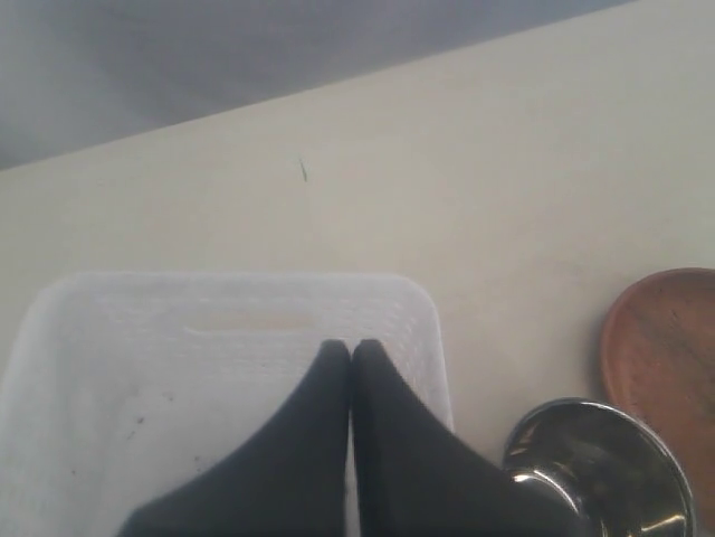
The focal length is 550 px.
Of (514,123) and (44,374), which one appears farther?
(514,123)

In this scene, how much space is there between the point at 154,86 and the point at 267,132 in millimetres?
77

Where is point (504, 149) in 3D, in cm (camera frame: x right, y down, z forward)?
(10.5, -6.7, 38.8)

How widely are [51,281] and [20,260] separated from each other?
0.082 feet

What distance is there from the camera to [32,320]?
0.638 ft

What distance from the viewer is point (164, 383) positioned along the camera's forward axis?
0.268 meters

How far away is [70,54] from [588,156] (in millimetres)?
341

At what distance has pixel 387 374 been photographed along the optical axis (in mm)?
98

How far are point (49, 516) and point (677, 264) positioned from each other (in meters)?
0.349

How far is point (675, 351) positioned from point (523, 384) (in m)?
0.091

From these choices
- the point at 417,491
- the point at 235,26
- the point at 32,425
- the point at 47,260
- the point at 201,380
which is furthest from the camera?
the point at 235,26

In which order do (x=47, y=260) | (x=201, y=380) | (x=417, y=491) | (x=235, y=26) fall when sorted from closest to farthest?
1. (x=417, y=491)
2. (x=201, y=380)
3. (x=47, y=260)
4. (x=235, y=26)

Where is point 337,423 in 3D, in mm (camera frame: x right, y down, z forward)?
(-3, 26, 81)

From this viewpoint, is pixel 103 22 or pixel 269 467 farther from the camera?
pixel 103 22

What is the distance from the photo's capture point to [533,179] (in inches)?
14.69

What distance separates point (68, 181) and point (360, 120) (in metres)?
0.195

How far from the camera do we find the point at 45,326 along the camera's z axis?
19.8 cm

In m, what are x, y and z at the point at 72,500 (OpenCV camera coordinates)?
(-0.113, 0.102, 0.222)

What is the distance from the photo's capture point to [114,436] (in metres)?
0.255

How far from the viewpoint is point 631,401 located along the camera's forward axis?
0.935 ft

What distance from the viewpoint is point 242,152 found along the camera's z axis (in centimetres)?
36.8

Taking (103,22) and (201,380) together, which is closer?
(201,380)

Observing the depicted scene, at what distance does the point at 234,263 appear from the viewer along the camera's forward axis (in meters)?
0.316
